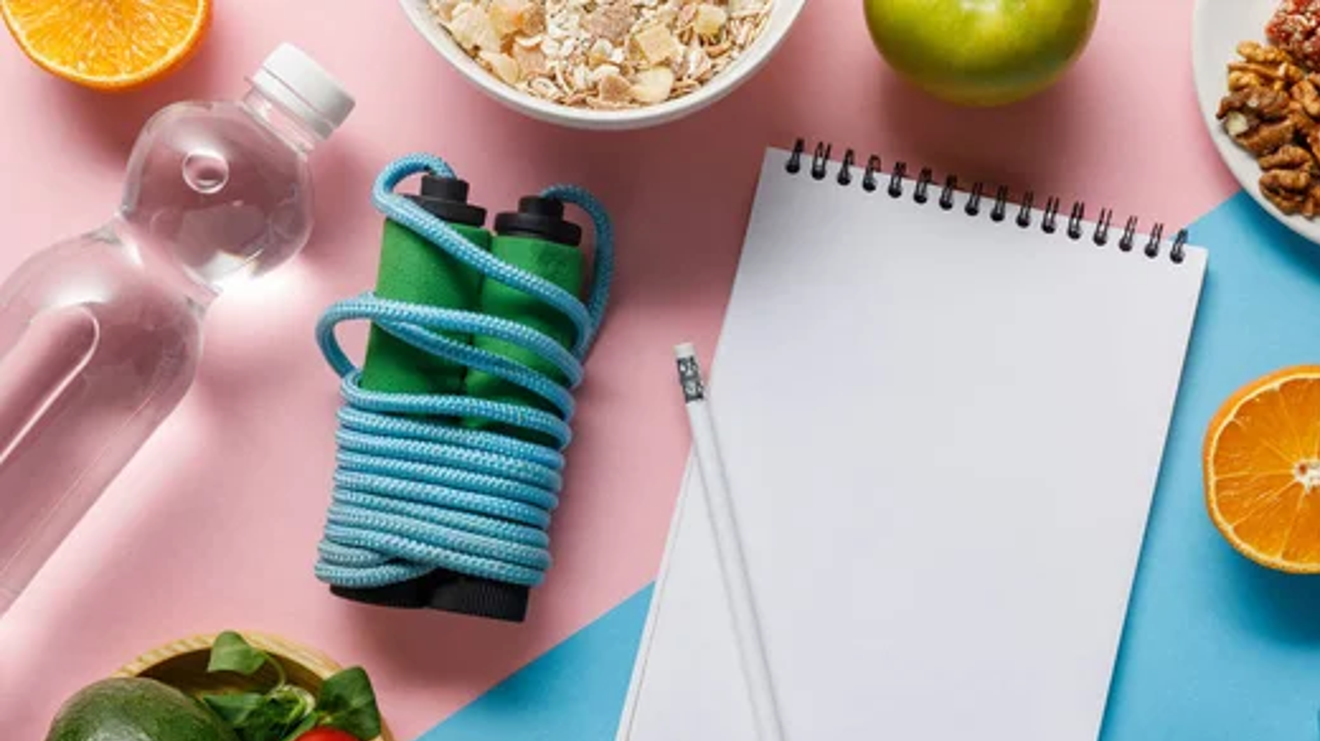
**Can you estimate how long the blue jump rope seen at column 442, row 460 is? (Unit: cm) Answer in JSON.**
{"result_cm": 13.6}

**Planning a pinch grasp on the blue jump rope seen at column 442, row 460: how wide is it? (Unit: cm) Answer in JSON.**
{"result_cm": 7.0}

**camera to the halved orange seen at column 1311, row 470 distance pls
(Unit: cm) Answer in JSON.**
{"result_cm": 75.7}

